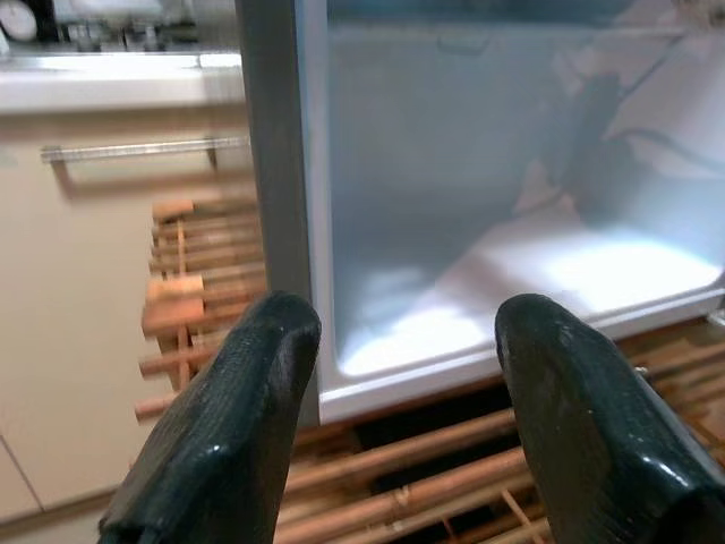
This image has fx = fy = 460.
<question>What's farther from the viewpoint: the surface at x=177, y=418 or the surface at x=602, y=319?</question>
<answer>In this photo, of the surface at x=177, y=418 and the surface at x=602, y=319, the more distant one is the surface at x=602, y=319.</answer>
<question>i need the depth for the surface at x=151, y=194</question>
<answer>The distance from the camera to the surface at x=151, y=194 is 58.6cm.</answer>
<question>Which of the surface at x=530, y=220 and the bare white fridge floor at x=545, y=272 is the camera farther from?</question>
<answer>Out of the surface at x=530, y=220 and the bare white fridge floor at x=545, y=272, the one further from the camera is the surface at x=530, y=220.</answer>
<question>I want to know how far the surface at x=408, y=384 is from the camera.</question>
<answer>The surface at x=408, y=384 has a depth from the camera of 30.3cm.</answer>
